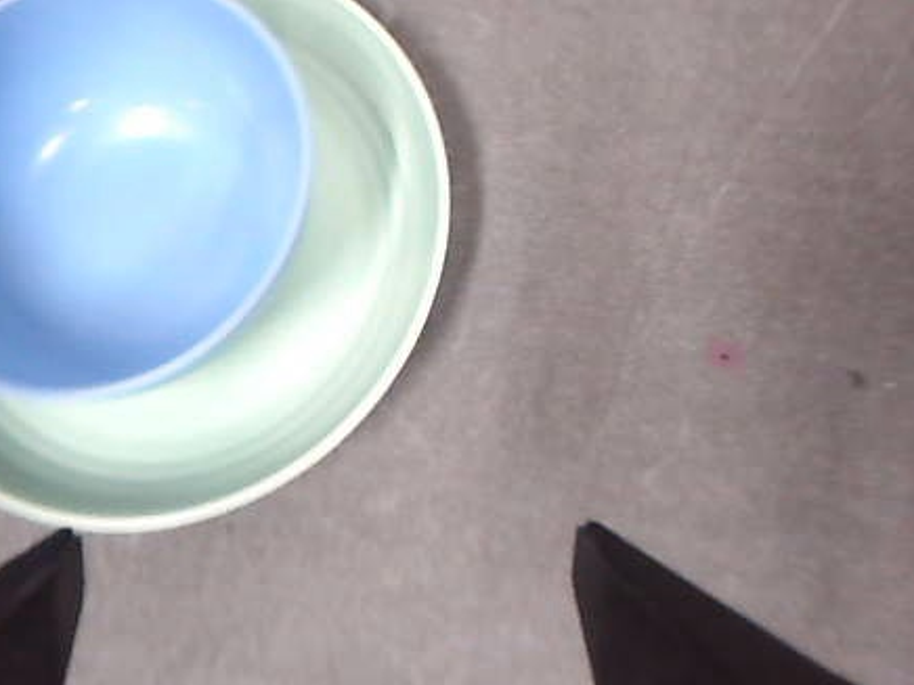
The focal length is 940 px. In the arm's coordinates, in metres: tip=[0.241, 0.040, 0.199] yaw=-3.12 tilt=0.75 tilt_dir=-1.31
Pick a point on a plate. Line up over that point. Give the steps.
Plate: at (332, 357)
Going straight down, the gripper lands at: (451, 625)
Gap right in the image: about -0.035 m
Gap up in the image: about 0.083 m
Image right, in the arm's axes = (cos(yaw), sin(yaw)) = (cos(-3.12), sin(-3.12)) = (-1.000, -0.022)
Image up, in the arm's axes = (-sin(yaw), cos(yaw)) = (0.022, -1.000)
Move = gap right * image right + gap up * image up = -0.035 * (-1.000, -0.022) + 0.083 * (0.022, -1.000) = (0.037, -0.082) m
Goal = tip + move = (0.241, 0.040) + (0.037, -0.082) = (0.278, -0.042) m
Length of the move = sqrt(0.037^2 + (-0.082)^2) = 0.090 m
Already lined up (within 0.02 m)? 0.090 >= 0.02, so no
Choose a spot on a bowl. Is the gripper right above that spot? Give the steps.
Bowl: at (91, 177)
Going straight down, the gripper lands at: (451, 625)
Gap right in the image: about -0.124 m
Gap up in the image: about 0.156 m
Image right, in the arm's axes = (cos(yaw), sin(yaw)) = (cos(-3.12), sin(-3.12)) = (-1.000, -0.022)
Image up, in the arm's axes = (-sin(yaw), cos(yaw)) = (0.022, -1.000)
Move = gap right * image right + gap up * image up = -0.124 * (-1.000, -0.022) + 0.156 * (0.022, -1.000) = (0.127, -0.153) m
Goal = tip + move = (0.241, 0.040) + (0.127, -0.153) = (0.368, -0.113) m
Length of the move = sqrt(0.127^2 + (-0.153)^2) = 0.199 m
Lined up (within 0.02 m)? 0.199 >= 0.02, so no
